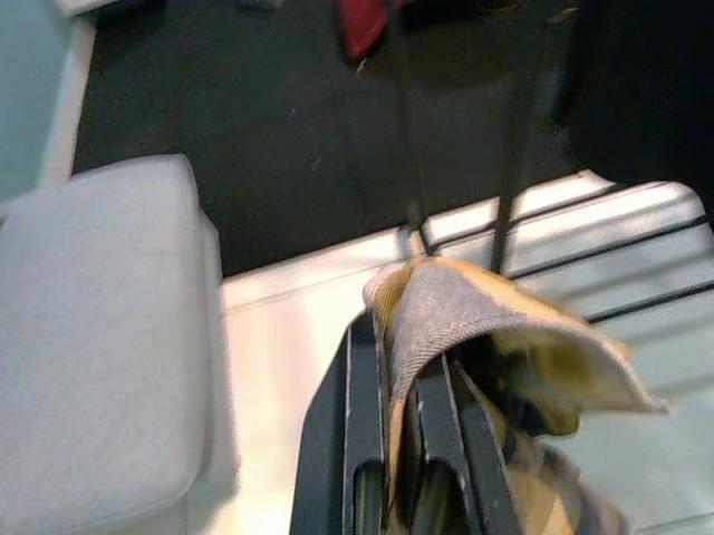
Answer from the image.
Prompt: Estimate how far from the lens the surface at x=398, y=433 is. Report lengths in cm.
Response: Looking through the camera, the surface at x=398, y=433 is about 7.5 centimetres away.

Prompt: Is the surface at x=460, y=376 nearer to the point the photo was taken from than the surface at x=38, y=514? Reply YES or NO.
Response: YES

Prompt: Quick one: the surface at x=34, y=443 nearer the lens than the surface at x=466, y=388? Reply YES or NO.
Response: NO

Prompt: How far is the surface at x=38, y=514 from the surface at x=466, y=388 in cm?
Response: Taking depth into account, the surface at x=38, y=514 and the surface at x=466, y=388 are 64.9 centimetres apart.

